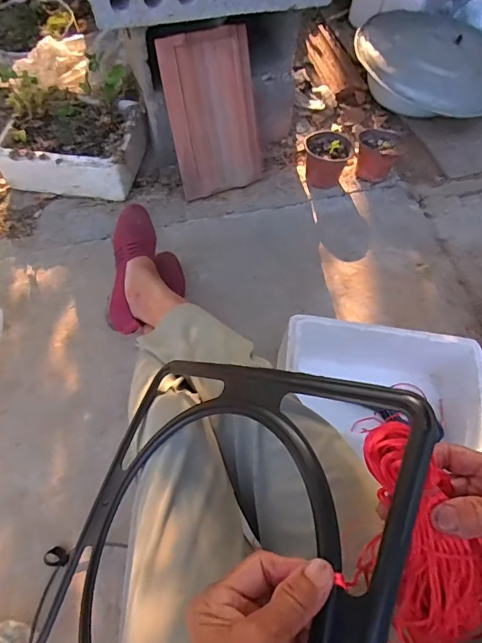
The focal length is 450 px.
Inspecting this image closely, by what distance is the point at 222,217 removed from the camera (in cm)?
110.1

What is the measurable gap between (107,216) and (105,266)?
16.3 cm

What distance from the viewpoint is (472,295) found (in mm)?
1025

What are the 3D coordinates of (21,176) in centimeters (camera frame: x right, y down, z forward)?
(-52.9, -34.9, 109.6)

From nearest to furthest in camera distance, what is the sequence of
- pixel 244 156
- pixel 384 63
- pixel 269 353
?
pixel 269 353, pixel 244 156, pixel 384 63

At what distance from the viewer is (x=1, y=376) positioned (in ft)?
2.771

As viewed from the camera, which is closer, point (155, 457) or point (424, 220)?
point (155, 457)

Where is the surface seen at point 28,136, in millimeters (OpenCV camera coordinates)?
(-505, -441, 1082)

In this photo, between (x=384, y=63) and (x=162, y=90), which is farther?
(x=384, y=63)

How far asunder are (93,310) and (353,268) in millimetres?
580

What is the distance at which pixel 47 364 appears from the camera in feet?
2.837

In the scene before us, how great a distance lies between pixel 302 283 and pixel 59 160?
620mm

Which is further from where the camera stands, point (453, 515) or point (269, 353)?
point (269, 353)

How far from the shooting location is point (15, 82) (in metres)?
1.061

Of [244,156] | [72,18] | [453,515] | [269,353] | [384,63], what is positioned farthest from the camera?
[72,18]

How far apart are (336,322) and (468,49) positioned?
1001mm

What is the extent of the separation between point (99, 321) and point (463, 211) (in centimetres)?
95.7

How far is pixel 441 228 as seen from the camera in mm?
1120

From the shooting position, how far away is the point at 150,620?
33.9 cm

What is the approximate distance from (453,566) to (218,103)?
1001 mm

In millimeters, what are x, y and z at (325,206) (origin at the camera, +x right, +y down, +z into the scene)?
(213, -289, 1138)

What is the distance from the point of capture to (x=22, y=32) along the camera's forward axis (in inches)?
52.72

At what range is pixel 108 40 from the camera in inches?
50.20
